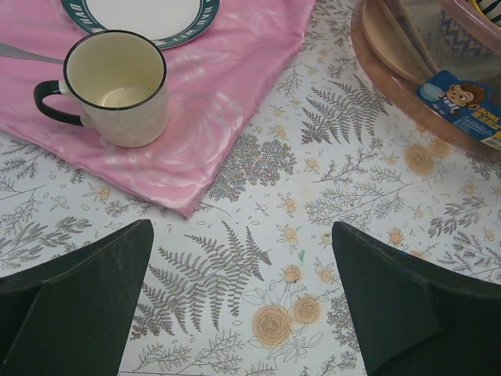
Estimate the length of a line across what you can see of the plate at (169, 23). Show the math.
True size ≈ 15.9 cm
Opposite edges: (77, 24), (210, 24)
Size in pixels = 210 − 77 = 133 px
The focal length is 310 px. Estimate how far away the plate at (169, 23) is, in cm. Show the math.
Distance from the camera = focal length × true size ÷ size in pixels = 310 × 15.9 ÷ 133 = 37.1 cm
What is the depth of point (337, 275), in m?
0.34
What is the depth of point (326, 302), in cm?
32.9
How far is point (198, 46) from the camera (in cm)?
39.1
